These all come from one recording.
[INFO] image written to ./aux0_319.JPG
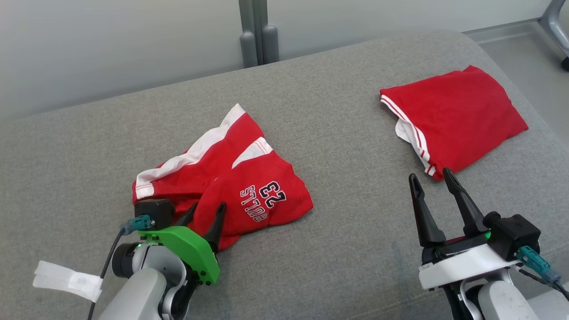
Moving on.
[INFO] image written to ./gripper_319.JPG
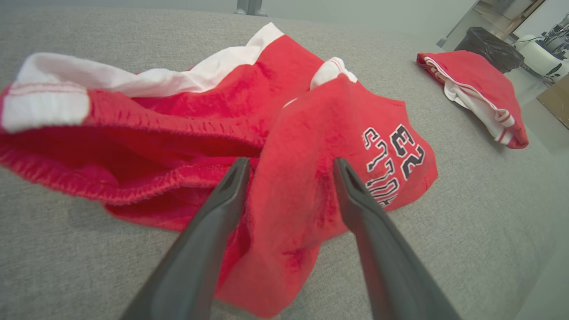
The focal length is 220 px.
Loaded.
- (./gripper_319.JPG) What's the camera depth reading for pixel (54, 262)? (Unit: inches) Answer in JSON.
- {"estimate_in": 4.2}
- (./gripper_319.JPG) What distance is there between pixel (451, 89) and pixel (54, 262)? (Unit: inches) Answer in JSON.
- {"estimate_in": 18.9}
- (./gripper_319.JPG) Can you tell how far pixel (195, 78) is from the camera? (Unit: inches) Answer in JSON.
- {"estimate_in": 7.0}
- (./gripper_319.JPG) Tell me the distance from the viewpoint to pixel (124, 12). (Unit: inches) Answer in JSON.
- {"estimate_in": 9.7}
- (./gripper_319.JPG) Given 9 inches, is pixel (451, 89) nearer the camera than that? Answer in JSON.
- {"estimate": false}
